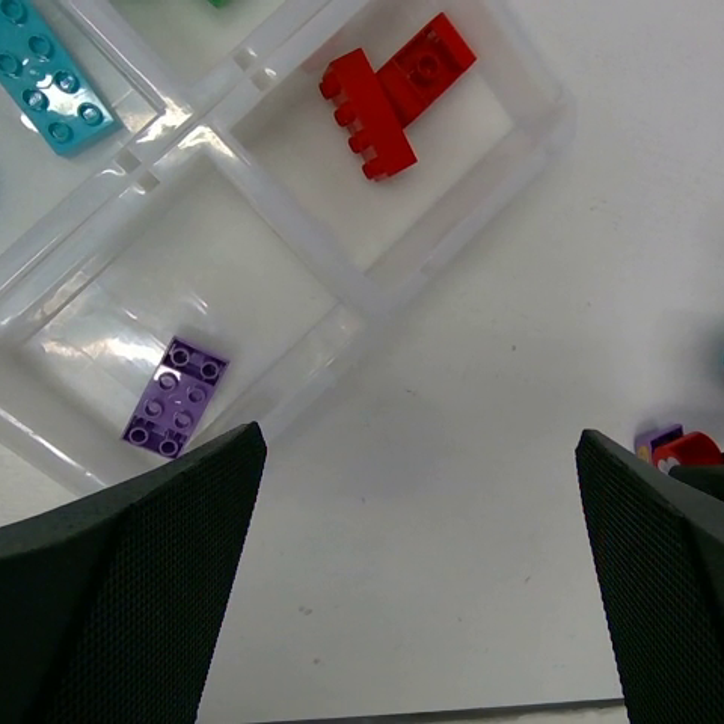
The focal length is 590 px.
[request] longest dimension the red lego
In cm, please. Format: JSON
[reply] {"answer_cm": 5.5}
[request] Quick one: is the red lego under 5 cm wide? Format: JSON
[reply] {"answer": true}
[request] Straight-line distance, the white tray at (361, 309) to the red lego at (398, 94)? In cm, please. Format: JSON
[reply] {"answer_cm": 13.0}
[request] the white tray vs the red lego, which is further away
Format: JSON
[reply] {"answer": "red lego"}
